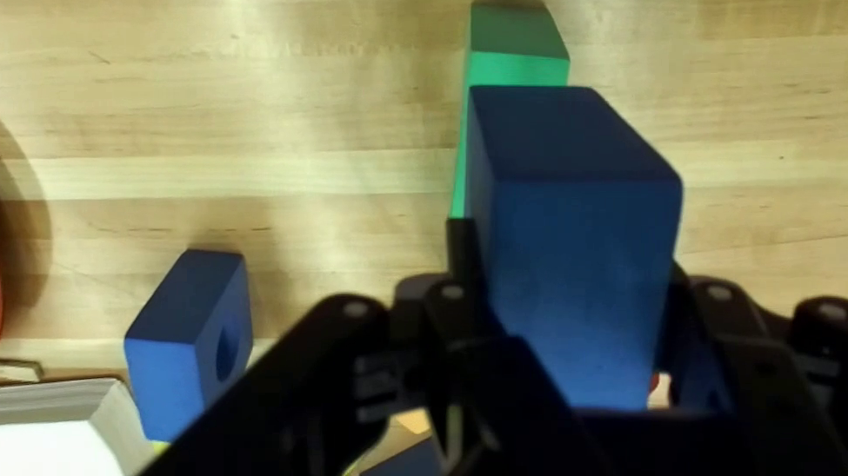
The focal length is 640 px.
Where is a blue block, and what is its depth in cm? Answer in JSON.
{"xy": [573, 185], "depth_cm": 12.3}
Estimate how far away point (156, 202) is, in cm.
35.5
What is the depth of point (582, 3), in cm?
28.9
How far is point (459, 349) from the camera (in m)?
0.100
